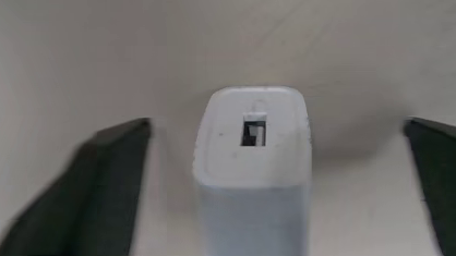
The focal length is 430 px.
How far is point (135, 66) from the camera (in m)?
0.102
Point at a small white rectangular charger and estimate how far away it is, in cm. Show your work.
Position in the image: (250, 218)
Edges: (199, 214), (308, 214)
Span in the image = 308 − 199 = 109 px
Physical span ≈ 2.1 cm
Depth = focal length × physical span / span in the image = 430 × 2.1 / 109 = 8.3 cm
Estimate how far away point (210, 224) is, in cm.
8.2
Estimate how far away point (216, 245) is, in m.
0.084
